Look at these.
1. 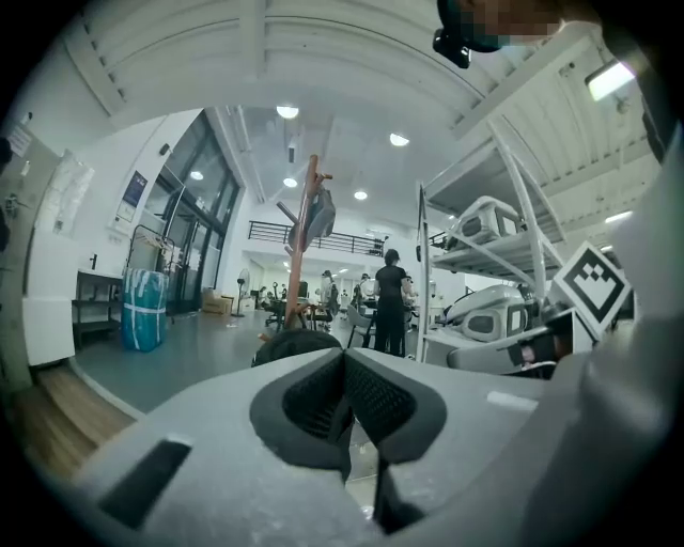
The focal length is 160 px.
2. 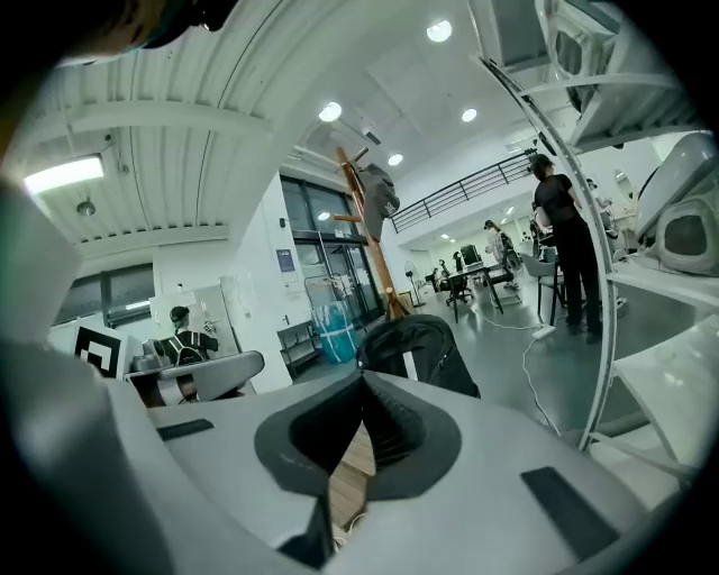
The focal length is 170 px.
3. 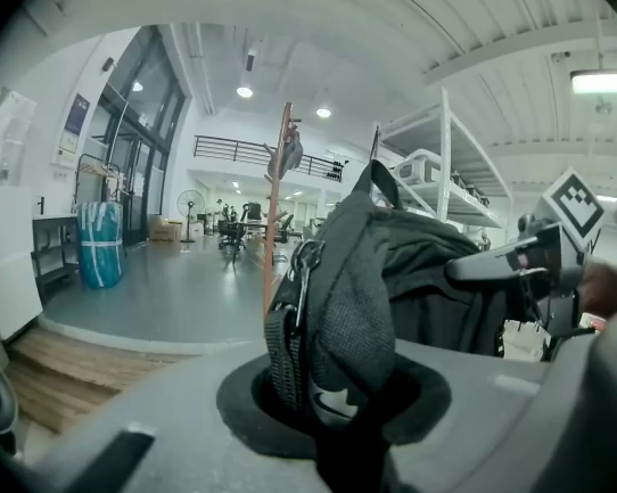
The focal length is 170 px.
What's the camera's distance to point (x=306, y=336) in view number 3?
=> Around 0.2 feet.
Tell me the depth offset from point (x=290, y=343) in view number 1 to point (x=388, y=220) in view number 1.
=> Around 21.9 feet.
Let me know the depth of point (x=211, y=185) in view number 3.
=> Around 20.2 feet.
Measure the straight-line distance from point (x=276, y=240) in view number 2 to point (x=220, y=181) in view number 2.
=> Around 5.2 feet.
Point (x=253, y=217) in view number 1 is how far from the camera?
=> Around 19.3 feet.
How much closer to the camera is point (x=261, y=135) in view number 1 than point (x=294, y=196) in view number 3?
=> 10.1 feet.
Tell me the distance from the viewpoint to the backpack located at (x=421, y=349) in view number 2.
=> Around 1.3 feet.
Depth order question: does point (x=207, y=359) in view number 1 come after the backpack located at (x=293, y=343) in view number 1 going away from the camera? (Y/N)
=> Y.
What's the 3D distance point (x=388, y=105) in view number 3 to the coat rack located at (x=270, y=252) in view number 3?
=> Around 20.1 feet.
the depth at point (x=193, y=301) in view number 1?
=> Around 10.7 feet.
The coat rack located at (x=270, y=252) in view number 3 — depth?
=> Around 2.6 feet.
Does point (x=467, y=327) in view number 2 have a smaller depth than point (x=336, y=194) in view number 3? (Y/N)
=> Y.
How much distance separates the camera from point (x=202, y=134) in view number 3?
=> Around 16.3 feet.
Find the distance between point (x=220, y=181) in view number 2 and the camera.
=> Around 4.6 feet.
